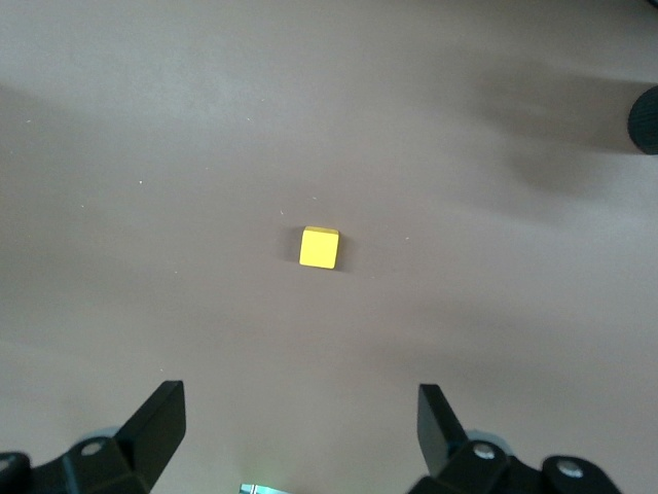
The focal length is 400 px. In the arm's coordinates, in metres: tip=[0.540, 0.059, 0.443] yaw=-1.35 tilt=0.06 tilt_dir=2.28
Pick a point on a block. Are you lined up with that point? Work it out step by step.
Block: pixel (319, 248)
Going straight down, the gripper lands at: (337, 249)
Error right in the picture ≈ -0.025 m
Error up in the picture ≈ 0.002 m
Picture right, in the arm's axes = (cos(yaw), sin(yaw)) = (cos(-1.35), sin(-1.35)) = (0.219, -0.976)
Picture up, in the arm's axes = (-sin(yaw), cos(yaw)) = (0.976, 0.219)
Move = error right × picture right + error up × picture up = -0.025 × (0.219, -0.976) + 0.002 × (0.976, 0.219) = (-0.004, 0.025) m
Goal = tip + move = (0.540, 0.059) + (-0.004, 0.025) = (0.536, 0.084) m
Distance to move = √((-0.004)² + 0.025²) = 0.025 m
Lined up (within 0.02 m)? 0.025 ≥ 0.02, so no
